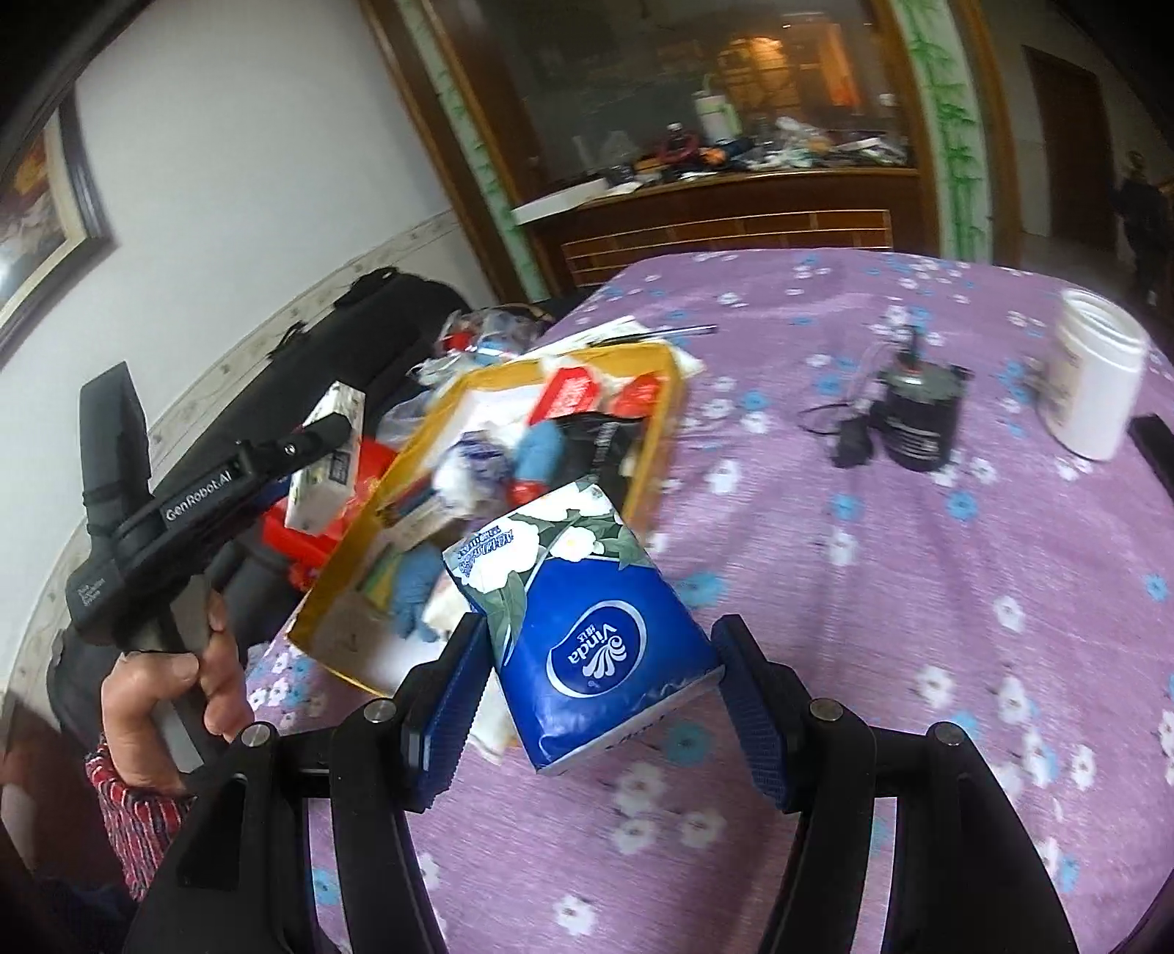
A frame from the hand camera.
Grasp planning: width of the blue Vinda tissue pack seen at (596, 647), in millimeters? 47 mm
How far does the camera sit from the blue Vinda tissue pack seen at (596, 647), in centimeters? 10 cm
